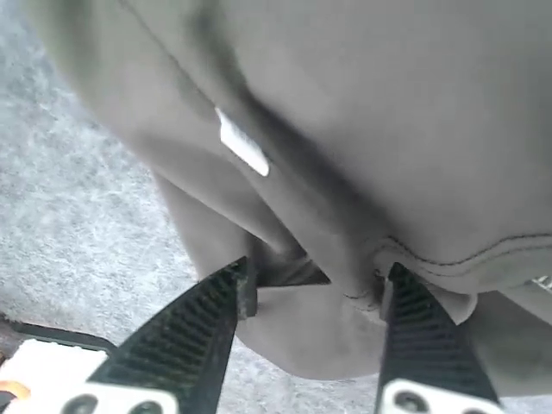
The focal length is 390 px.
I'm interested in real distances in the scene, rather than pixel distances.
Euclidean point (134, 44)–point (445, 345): 12 cm
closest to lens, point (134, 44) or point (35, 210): Point (134, 44)
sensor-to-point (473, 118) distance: 10 cm
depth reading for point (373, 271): 14 cm
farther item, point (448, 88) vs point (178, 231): Point (178, 231)
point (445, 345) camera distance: 9 cm
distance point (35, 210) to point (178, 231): 7 cm
